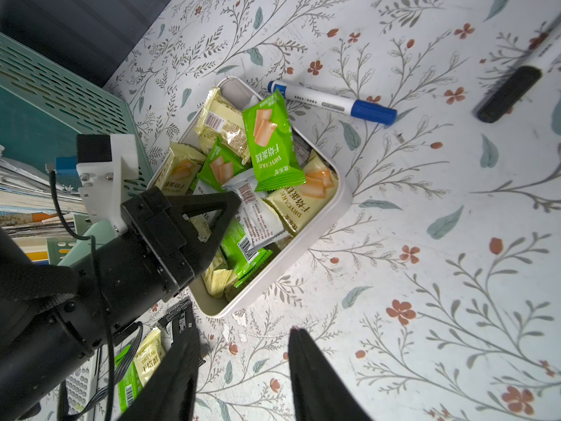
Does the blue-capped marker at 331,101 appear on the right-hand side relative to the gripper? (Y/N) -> Y
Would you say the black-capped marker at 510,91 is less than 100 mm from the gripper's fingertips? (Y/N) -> N
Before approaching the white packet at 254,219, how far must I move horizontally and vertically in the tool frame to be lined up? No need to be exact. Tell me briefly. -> Go 6 mm to the right and 25 mm down.
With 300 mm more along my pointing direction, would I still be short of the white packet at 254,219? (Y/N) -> N
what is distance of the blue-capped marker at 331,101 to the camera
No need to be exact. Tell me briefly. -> 244 mm or so.
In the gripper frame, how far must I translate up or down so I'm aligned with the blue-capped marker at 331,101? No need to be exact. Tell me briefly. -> Target offset 69 mm up.
